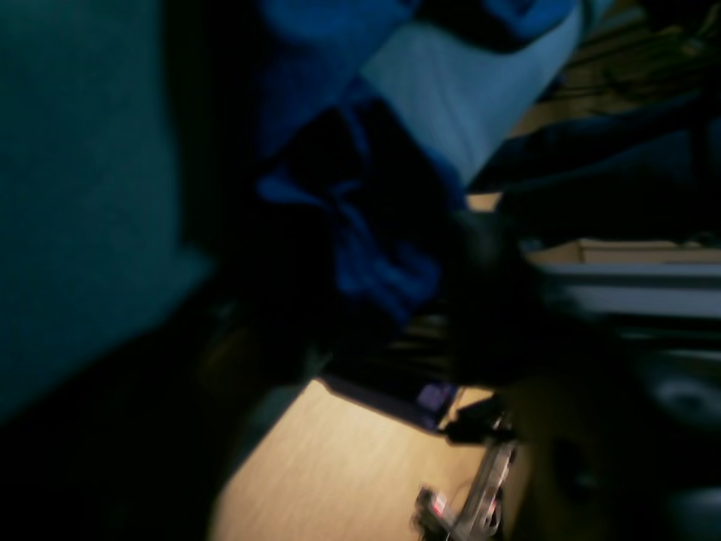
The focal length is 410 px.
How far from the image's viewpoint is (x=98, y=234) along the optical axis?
0.08m

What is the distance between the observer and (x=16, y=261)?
7.0 cm

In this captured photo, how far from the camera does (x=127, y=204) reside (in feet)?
0.26

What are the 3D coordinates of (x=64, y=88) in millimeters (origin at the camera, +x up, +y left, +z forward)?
(31, 50, 72)

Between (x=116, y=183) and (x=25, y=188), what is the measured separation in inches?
0.52

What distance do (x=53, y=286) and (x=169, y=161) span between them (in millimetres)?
30

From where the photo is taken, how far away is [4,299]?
69mm

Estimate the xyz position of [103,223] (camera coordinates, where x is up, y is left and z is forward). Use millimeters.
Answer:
(9, 47, 78)

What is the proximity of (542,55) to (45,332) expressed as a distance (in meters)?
0.23

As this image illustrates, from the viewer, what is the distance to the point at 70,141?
0.07m

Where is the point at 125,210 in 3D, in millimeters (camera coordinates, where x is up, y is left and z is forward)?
(11, 44, 80)

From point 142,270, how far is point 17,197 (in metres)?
0.02

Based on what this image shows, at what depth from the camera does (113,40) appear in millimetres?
76

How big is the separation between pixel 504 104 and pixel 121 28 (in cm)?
15.4

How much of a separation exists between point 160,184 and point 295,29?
46 millimetres

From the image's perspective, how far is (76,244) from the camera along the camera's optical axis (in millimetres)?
75

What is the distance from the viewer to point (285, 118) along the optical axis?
0.10 meters

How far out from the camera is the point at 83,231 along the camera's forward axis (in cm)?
7.6
